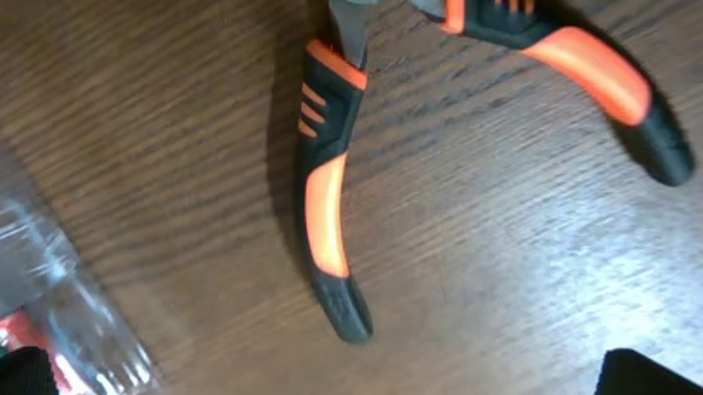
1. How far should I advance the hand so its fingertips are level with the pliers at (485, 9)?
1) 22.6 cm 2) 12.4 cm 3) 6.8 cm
3)
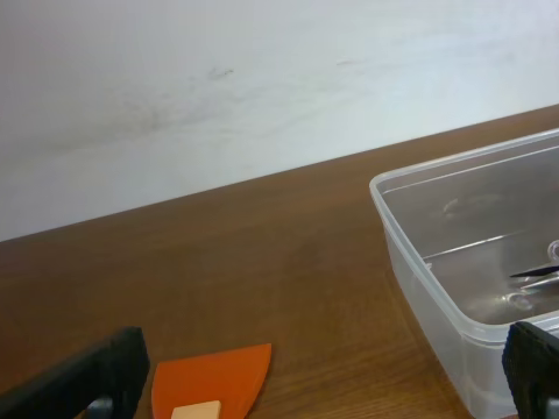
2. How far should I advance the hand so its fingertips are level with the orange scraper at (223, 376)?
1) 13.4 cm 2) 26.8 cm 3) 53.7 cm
1)
